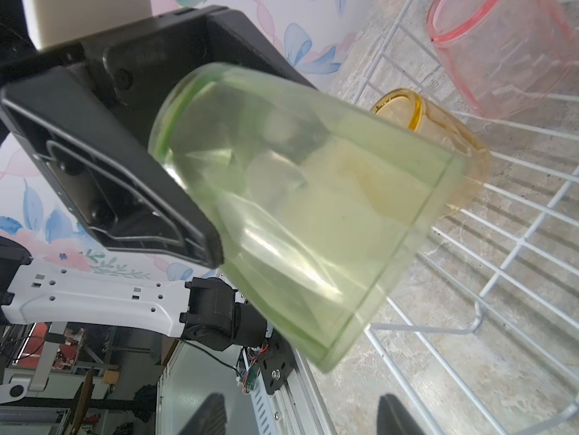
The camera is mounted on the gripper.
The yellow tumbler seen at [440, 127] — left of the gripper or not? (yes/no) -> no
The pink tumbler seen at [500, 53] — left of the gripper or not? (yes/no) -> no
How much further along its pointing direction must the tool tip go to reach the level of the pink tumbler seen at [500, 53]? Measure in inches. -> 7.3 inches
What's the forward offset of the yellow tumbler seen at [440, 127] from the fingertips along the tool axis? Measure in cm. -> 17.9 centimeters
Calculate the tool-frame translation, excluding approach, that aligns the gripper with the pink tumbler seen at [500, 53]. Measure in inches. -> 5.8 inches to the right / 4.1 inches up
